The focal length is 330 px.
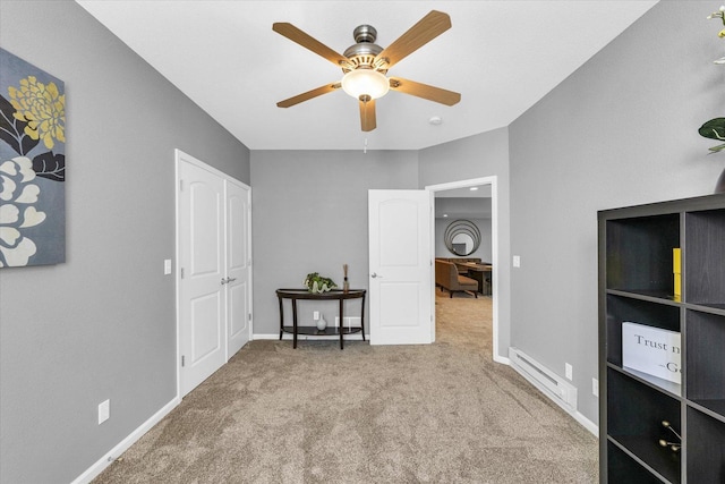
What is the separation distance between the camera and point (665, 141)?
5.48 feet

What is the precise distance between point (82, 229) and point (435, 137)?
11.0 feet

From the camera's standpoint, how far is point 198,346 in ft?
9.61

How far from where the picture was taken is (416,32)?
1.41 m

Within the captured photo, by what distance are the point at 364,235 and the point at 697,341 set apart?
11.2 ft

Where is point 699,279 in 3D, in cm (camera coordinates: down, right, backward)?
(13, 118, -114)

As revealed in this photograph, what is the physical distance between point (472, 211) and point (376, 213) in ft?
17.9

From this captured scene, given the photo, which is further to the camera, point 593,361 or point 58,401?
point 593,361

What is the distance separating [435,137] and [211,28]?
260 centimetres

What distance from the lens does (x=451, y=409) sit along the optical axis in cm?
248

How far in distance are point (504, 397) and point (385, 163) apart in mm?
2970

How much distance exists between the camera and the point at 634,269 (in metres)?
1.48

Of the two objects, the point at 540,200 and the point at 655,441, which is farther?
the point at 540,200

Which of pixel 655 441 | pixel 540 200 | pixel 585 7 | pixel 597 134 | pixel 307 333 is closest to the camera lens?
pixel 655 441

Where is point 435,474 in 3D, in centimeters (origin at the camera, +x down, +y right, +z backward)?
(128, 40, -180)

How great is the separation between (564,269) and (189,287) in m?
3.05

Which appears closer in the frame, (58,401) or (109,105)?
(58,401)

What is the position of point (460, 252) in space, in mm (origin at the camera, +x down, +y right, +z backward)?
(313, 3007, -9984)

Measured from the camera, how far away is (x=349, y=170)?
4.32 metres

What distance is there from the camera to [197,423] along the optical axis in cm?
231

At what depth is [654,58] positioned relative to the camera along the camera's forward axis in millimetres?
1726

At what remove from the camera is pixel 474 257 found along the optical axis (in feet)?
32.4

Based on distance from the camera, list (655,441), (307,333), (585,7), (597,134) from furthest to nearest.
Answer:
1. (307,333)
2. (597,134)
3. (585,7)
4. (655,441)
